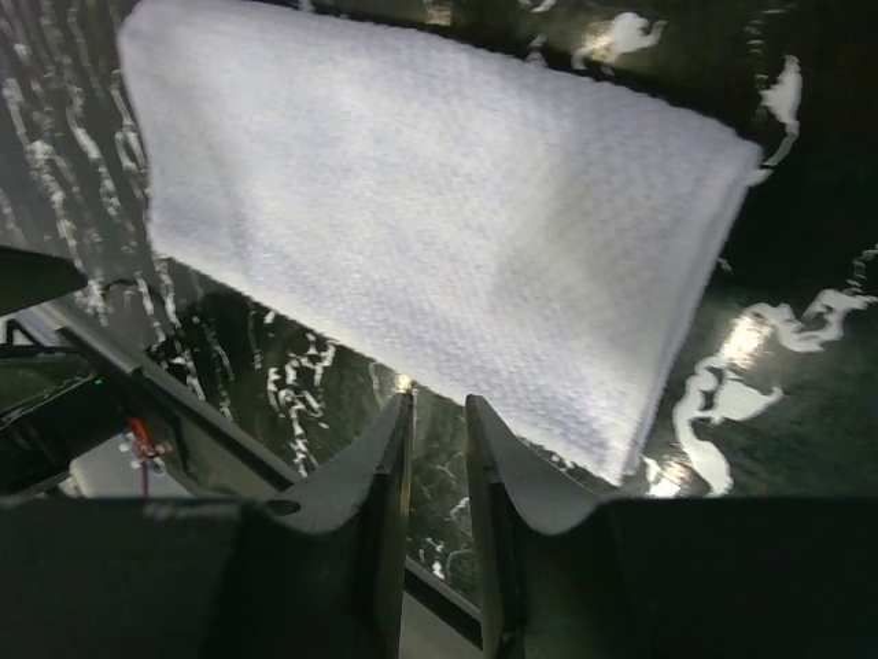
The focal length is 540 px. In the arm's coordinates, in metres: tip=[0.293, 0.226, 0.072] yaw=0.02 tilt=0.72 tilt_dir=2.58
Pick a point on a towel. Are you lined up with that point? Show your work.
Towel: at (501, 225)
Spot straight below the gripper: (522, 337)
Gap right in the picture ≈ -0.009 m
Gap up in the picture ≈ 0.037 m
Picture right, in the arm's axes = (cos(yaw), sin(yaw)) = (cos(0.02), sin(0.02)) = (1.000, 0.020)
Picture up, in the arm's axes = (-sin(yaw), cos(yaw)) = (-0.020, 1.000)
Move = gap right · picture right + gap up · picture up = -0.009 · (1.000, 0.020) + 0.037 · (-0.020, 1.000) = (-0.010, 0.037) m
Target = tip + move = (0.293, 0.226) + (-0.010, 0.037) = (0.283, 0.263) m
Length of the move = √((-0.010)² + 0.037²) = 0.038 m
Lined up (within 0.02 m)? 0.038 ≥ 0.02, so no
